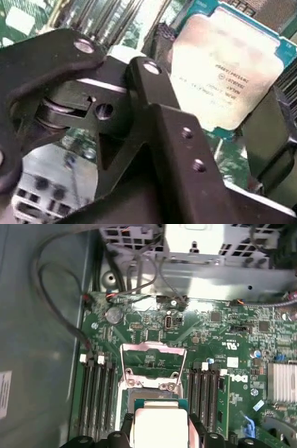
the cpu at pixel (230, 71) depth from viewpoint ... 141 millimeters
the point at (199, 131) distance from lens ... 89 millimeters
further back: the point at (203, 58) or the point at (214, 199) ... the point at (203, 58)
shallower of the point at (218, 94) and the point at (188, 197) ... the point at (188, 197)
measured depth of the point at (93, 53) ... 108 millimeters
